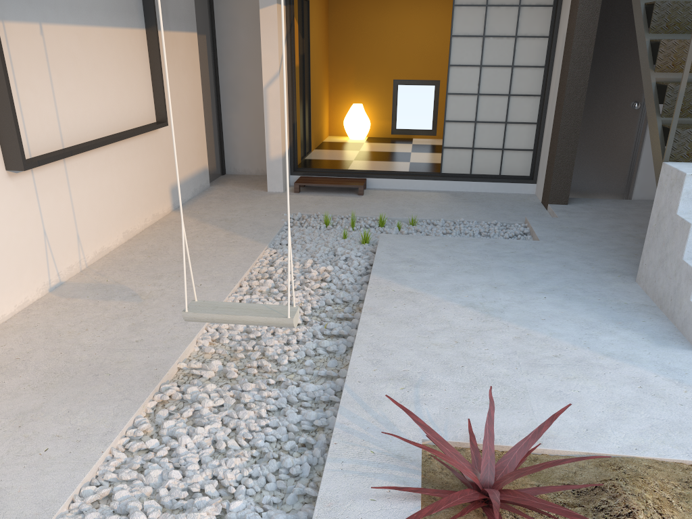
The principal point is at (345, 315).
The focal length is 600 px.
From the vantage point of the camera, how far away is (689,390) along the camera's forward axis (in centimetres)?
253

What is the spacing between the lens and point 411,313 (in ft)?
10.6

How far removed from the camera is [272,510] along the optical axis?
196cm

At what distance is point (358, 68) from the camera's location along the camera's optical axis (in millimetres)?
8435

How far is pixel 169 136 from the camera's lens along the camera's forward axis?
521 cm

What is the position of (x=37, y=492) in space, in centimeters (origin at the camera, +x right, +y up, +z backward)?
(-104, -59, -201)

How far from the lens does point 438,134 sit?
8673 mm

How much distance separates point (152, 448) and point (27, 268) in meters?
1.71

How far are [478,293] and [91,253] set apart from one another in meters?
2.58

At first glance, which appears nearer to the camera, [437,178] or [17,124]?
[17,124]

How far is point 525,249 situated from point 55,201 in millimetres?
3122

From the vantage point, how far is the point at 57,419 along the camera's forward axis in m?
2.40

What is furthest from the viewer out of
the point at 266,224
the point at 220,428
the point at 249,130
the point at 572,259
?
the point at 249,130

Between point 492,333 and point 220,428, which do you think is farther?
point 492,333

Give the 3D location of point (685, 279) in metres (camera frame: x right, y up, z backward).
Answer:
(1.72, 0.19, -3.03)

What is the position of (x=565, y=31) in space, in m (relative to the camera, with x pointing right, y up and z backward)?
(1.92, 2.48, -5.20)

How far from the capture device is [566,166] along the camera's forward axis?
17.5 ft

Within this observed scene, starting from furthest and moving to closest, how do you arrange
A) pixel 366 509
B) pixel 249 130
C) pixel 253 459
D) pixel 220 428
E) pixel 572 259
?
pixel 249 130 > pixel 572 259 > pixel 220 428 > pixel 253 459 > pixel 366 509

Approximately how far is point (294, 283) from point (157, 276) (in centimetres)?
89

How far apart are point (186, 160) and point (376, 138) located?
3.82 metres

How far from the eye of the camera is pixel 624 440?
2208 millimetres

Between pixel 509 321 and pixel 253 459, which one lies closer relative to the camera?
pixel 253 459

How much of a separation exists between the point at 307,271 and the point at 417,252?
2.59ft
